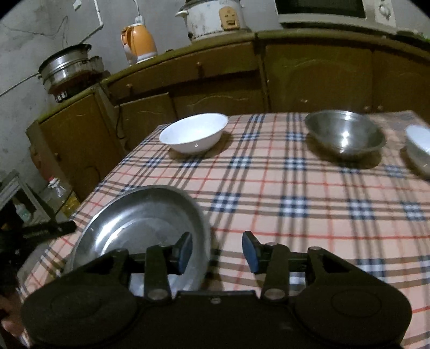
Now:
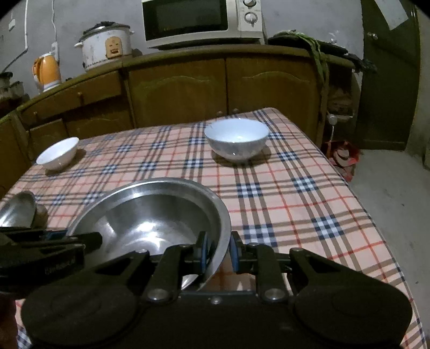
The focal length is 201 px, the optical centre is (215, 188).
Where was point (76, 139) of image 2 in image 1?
[222, 115]
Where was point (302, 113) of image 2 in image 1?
out of view
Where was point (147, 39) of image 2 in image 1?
[279, 12]
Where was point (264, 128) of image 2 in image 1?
out of view
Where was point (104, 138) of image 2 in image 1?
[249, 119]
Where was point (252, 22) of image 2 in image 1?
[386, 16]
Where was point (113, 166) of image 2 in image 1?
[295, 159]
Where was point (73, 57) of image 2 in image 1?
[165, 31]
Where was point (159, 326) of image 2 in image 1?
on the gripper
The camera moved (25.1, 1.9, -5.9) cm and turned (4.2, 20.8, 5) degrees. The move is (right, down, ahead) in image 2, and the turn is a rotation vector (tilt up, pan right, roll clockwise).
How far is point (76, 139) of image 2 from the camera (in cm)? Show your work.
Same point in image 1: (222, 115)
Lens distortion: too large to triangulate
Depth ≈ 48.0 cm
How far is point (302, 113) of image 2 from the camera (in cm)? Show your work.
Same point in image 1: out of view, so can't triangulate
Depth ≈ 70.1 cm
